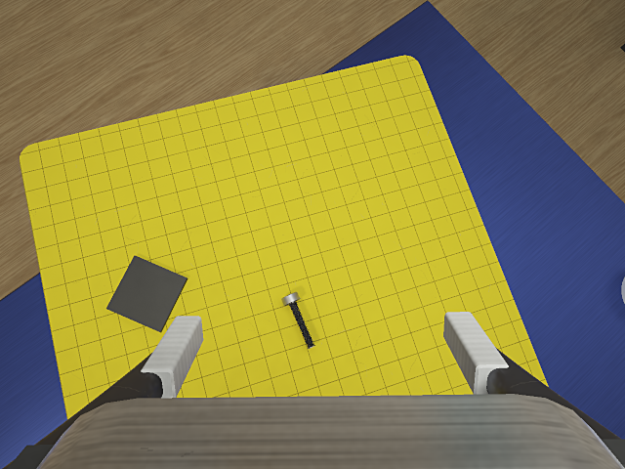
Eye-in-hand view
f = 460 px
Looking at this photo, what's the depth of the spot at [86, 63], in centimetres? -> 131.9cm
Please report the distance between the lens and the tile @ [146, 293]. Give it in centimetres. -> 39.5cm
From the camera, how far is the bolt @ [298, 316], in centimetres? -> 39.4cm
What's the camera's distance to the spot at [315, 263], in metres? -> 0.415m
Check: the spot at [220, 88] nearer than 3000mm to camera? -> yes
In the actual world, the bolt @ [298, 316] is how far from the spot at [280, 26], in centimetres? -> 121.7cm
